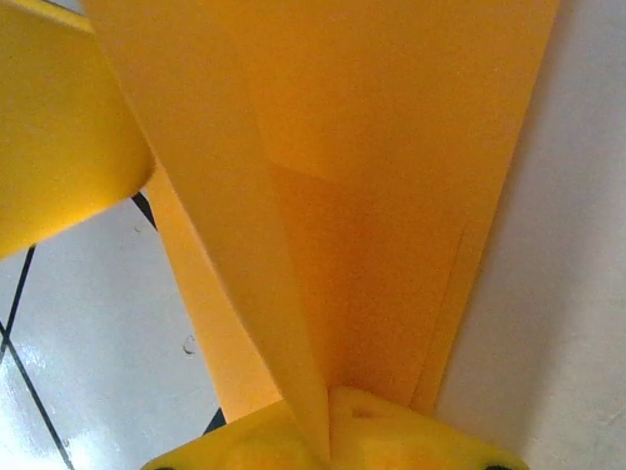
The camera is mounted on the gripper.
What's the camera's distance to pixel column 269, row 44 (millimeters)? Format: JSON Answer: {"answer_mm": 95}
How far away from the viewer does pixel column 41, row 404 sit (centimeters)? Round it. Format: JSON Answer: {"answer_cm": 18}
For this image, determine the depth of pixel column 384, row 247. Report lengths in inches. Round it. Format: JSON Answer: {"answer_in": 3}
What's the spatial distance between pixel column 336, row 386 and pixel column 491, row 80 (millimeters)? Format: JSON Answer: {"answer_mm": 58}
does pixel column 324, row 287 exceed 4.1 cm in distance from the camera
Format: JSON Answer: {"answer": true}
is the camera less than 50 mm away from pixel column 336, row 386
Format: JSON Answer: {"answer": false}
